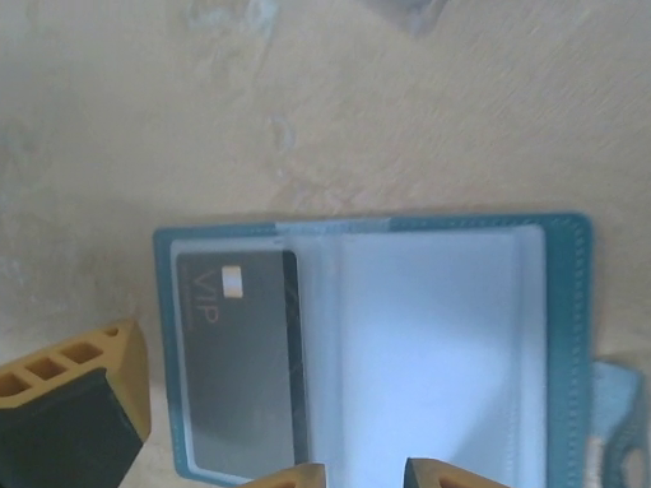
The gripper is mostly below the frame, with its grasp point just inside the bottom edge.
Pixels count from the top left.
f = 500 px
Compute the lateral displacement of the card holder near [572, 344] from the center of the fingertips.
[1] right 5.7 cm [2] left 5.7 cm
[1]
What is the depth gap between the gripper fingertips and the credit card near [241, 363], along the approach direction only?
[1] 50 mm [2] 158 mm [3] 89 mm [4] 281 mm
[3]
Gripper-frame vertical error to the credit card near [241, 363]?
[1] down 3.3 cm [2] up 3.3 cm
[1]
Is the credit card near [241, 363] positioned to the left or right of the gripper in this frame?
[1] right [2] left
[2]
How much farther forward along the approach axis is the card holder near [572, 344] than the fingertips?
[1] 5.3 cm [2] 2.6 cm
[1]
